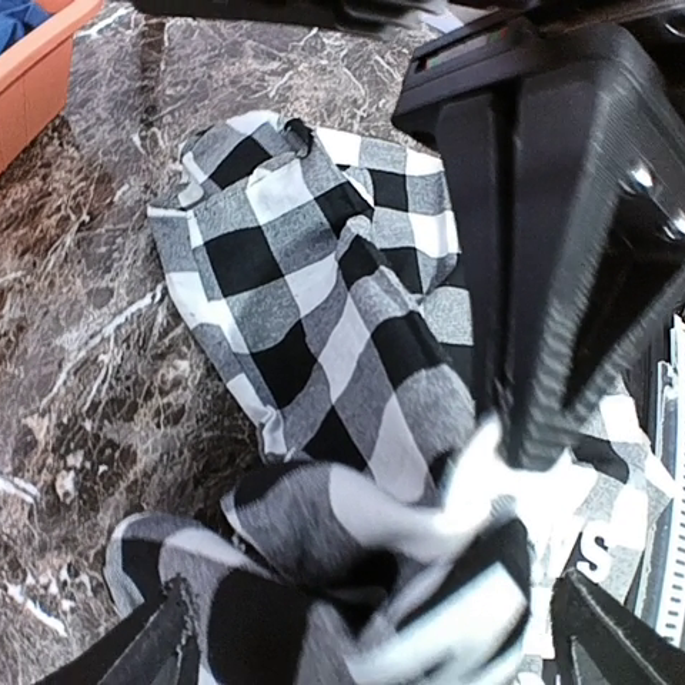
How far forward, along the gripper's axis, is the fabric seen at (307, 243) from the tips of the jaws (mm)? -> 240
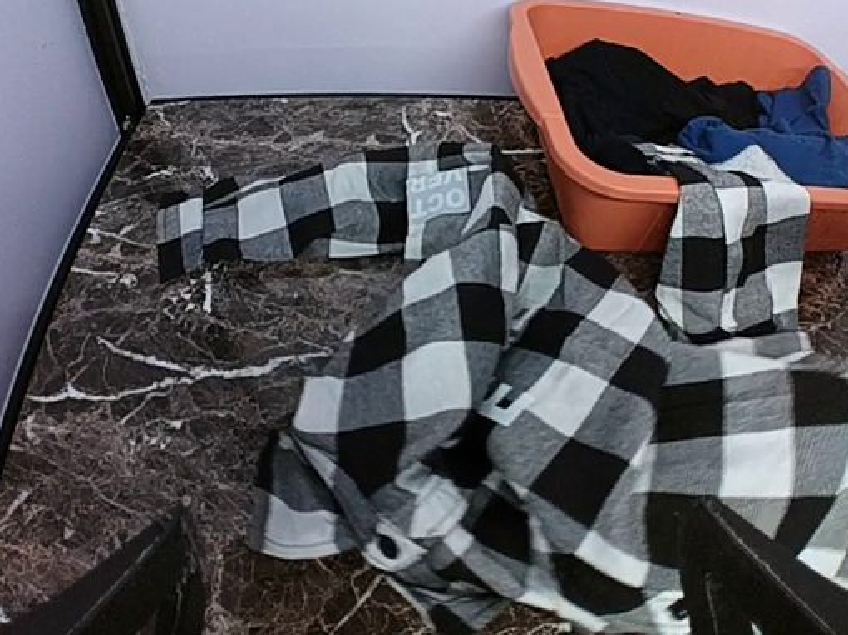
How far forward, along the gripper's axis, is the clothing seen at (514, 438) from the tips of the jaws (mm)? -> 150
